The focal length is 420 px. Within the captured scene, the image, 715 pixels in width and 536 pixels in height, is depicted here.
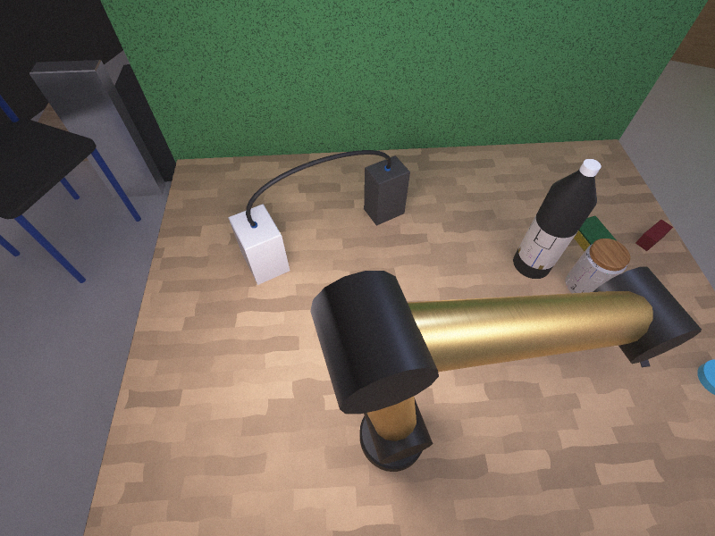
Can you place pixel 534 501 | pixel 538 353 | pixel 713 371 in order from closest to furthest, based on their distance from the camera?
pixel 538 353
pixel 534 501
pixel 713 371

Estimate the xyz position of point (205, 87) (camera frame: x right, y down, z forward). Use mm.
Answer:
(-378, -449, 1038)

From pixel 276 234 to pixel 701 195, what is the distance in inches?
91.29

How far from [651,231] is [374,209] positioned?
2.204 feet

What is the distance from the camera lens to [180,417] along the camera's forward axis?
802mm

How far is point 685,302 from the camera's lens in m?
0.947

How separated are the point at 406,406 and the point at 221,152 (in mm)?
976

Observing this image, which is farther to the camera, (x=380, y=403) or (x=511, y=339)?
(x=511, y=339)

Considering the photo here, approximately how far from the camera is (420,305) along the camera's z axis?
0.397 metres

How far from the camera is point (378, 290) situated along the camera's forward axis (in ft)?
1.211

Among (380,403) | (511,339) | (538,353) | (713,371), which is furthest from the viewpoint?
(713,371)

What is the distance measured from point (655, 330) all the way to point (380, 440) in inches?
16.20

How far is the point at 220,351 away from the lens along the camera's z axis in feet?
2.880

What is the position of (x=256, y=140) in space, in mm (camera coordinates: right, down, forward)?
(-286, -360, 1182)

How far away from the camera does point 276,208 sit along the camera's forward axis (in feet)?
3.618

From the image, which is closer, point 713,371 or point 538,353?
point 538,353

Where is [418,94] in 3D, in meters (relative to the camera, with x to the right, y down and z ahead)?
(0.160, -0.456, 1.097)

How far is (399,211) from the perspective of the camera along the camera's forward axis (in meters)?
1.071

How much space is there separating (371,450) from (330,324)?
46.3cm

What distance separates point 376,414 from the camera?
495 millimetres

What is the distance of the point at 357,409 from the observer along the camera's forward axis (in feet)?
1.219

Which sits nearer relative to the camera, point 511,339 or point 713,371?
point 511,339

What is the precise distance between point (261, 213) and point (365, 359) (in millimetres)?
643
